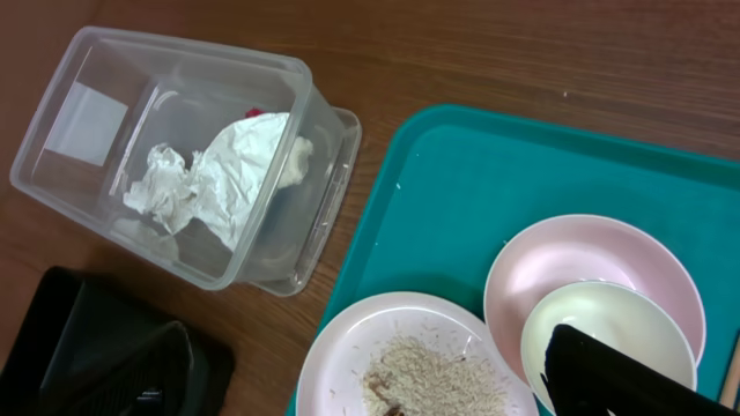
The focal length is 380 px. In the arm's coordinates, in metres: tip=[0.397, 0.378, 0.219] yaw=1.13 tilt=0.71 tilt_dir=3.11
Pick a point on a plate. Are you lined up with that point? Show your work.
Plate: pixel (417, 316)
Going straight down, the gripper lands at: (456, 308)
Offset right in the picture ≈ -0.033 m
Offset up in the picture ≈ -0.008 m
Picture right, in the arm's axes = (cos(yaw), sin(yaw)) = (cos(1.13), sin(1.13)) = (0.427, 0.904)
Picture up, in the arm's axes = (-sin(yaw), cos(yaw)) = (-0.904, 0.427)
Move = offset right × picture right + offset up × picture up = -0.033 × (0.427, 0.904) + (-0.008) × (-0.904, 0.427) = (-0.007, -0.033) m
Target = tip + move = (0.397, 0.378) + (-0.007, -0.033) = (0.390, 0.345) m
Length of the move = √((-0.007)² + (-0.033)²) = 0.034 m
Lined up (within 0.02 m)? 0.034 ≥ 0.02, so no
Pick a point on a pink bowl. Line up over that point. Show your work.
Pink bowl: pixel (571, 249)
Going straight down, the gripper lands at: (456, 308)
Offset right in the picture ≈ 0.081 m
Offset up in the picture ≈ 0.040 m
Picture right, in the arm's axes = (cos(yaw), sin(yaw)) = (cos(1.13), sin(1.13)) = (0.427, 0.904)
Picture up, in the arm's axes = (-sin(yaw), cos(yaw)) = (-0.904, 0.427)
Move = offset right × picture right + offset up × picture up = 0.081 × (0.427, 0.904) + 0.040 × (-0.904, 0.427) = (-0.002, 0.090) m
Target = tip + move = (0.397, 0.378) + (-0.002, 0.090) = (0.395, 0.468) m
Length of the move = √((-0.002)² + 0.090²) = 0.090 m
Lined up before the move (within 0.02 m)? 0.090 ≥ 0.02, so no
